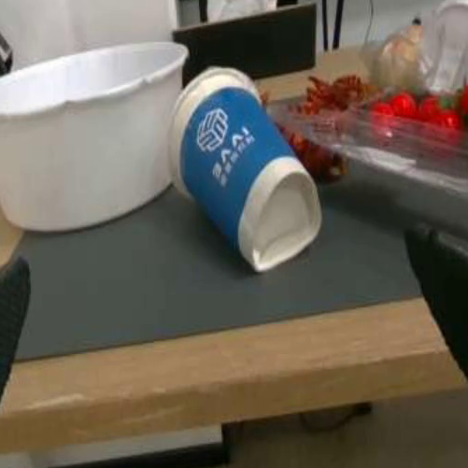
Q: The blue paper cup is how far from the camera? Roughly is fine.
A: around 12 inches
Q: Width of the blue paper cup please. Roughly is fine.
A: around 3 inches
